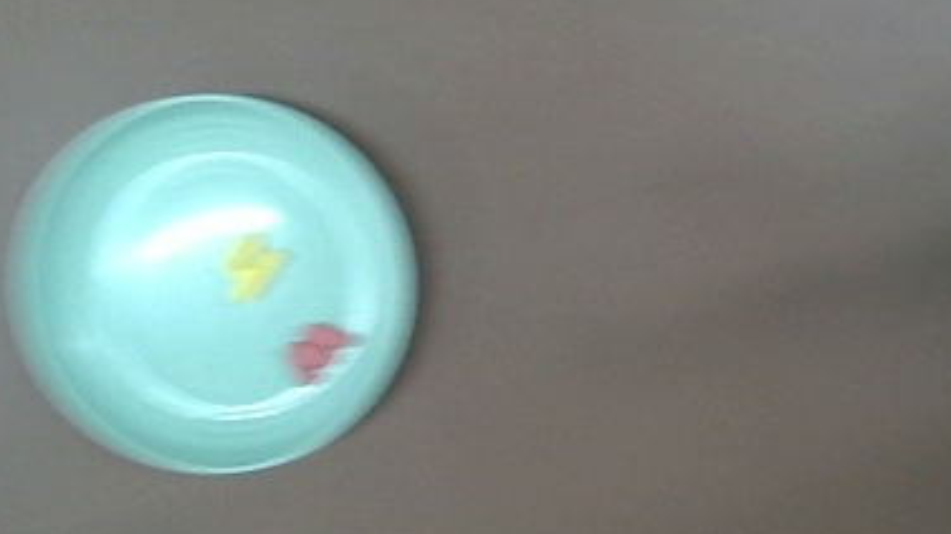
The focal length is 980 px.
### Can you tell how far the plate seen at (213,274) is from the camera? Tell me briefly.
52.7 cm.

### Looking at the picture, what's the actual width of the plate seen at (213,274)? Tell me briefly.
About 20.8 cm across.

